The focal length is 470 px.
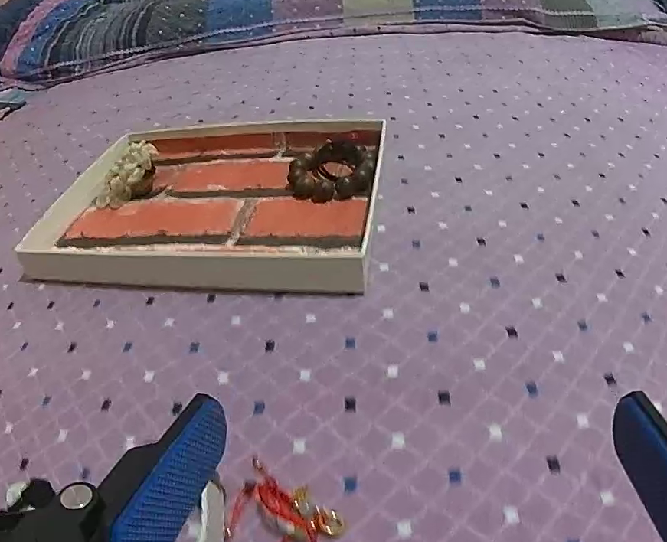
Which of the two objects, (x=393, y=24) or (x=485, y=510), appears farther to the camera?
(x=393, y=24)

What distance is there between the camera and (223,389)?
28.3 cm

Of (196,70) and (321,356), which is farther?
(196,70)

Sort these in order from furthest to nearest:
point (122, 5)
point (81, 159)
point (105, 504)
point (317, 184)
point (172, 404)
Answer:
point (122, 5), point (81, 159), point (317, 184), point (172, 404), point (105, 504)

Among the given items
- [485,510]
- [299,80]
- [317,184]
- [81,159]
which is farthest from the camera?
[299,80]

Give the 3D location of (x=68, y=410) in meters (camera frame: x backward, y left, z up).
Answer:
(-0.275, 0.183, -0.092)

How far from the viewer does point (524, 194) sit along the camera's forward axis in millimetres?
426

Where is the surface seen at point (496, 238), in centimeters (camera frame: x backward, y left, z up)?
(-37.6, -13.5, 2.7)

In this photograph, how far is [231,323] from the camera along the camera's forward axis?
1.081 ft

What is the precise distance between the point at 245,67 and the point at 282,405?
784 mm

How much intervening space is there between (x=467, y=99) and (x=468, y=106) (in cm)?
2.8

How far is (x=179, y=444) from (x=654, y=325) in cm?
31.8

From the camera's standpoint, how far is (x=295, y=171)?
456 mm

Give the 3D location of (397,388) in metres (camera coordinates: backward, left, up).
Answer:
(-0.270, -0.036, -0.069)

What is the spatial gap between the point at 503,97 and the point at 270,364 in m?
0.53

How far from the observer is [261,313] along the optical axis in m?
0.34

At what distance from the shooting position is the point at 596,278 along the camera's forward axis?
12.77 inches

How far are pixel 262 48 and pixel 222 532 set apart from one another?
39.35 inches

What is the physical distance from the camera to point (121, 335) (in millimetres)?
328

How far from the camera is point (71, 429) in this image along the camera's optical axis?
10.36 inches

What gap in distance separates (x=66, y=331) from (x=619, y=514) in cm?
39.5

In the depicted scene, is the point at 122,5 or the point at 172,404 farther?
the point at 122,5

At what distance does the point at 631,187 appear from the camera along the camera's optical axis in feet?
1.38
